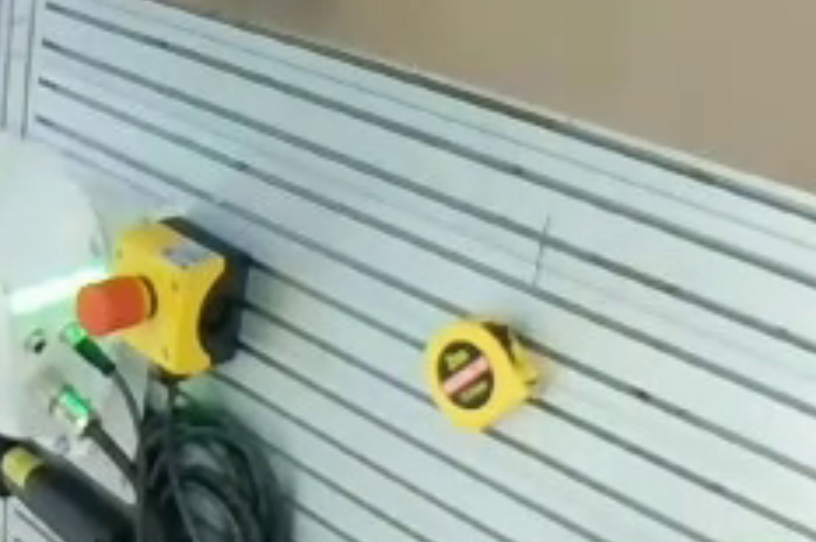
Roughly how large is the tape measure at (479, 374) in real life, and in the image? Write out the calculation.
Physical span ≈ 5.7 cm
Endpoints: (448, 325), (504, 414)
Span in pixels = √((504 - 448)² + (414 - 325)²) = 105 px
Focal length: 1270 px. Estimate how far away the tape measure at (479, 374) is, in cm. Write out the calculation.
Distance = focal length · physical span / span in pixels = 1270 · 5.7 / 105 = 68.9 cm
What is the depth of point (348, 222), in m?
0.765
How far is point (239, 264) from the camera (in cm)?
82.9
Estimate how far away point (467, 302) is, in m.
0.713
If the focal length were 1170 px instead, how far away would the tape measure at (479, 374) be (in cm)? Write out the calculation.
Distance = focal length · physical span / span in pixels = 1170 · 5.7 / 105 = 63.5 cm
